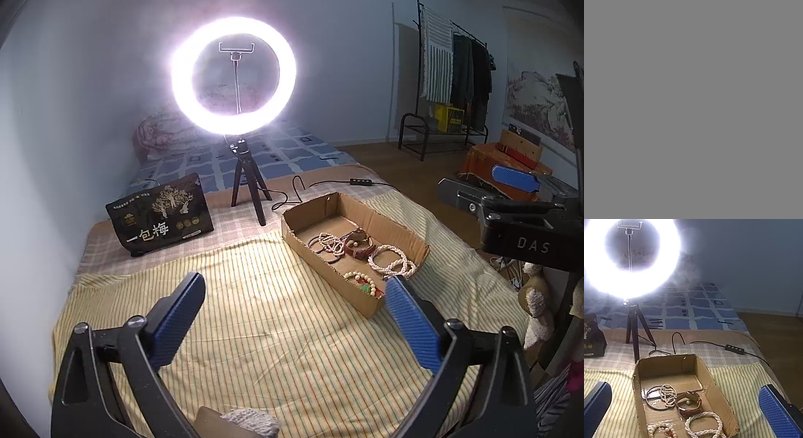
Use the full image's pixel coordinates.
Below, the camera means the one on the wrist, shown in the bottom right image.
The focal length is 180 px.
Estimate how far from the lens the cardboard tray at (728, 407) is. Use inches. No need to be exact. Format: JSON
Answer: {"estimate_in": 13}
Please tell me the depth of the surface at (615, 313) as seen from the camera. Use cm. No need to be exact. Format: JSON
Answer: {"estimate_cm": 87}
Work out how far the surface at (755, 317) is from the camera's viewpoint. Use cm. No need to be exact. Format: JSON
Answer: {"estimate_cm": 187}
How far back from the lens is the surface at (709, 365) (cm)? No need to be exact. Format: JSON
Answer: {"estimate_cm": 55}
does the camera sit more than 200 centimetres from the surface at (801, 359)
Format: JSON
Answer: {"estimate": false}
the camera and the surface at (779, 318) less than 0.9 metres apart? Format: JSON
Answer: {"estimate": false}
